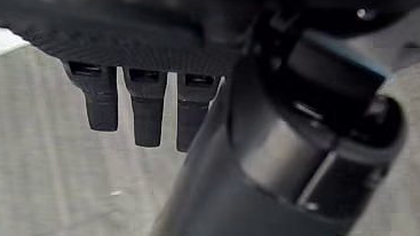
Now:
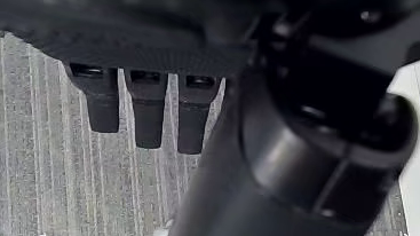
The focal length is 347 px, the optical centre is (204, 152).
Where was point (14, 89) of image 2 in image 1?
hidden
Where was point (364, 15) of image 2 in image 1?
on the gripper
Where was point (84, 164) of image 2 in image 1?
hidden
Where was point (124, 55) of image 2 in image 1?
on the gripper
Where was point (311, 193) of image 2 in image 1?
on the gripper
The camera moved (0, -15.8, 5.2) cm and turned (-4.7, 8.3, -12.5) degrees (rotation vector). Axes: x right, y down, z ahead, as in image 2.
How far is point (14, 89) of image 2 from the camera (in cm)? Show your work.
Match in image 1: hidden, so can't triangulate
Depth by eye ~ 58.6 cm
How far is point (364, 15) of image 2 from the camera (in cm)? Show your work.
Match in image 1: it moves with the camera, so can't triangulate
Depth by eye ~ 5.3 cm
